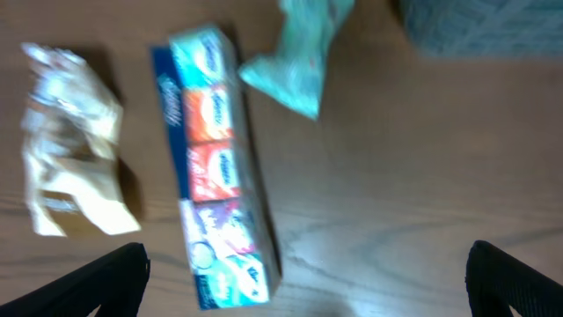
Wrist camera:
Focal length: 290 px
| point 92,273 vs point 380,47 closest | point 92,273 |
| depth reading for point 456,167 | 29.3 cm |
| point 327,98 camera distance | 31.0 cm |
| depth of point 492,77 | 28.7 cm |
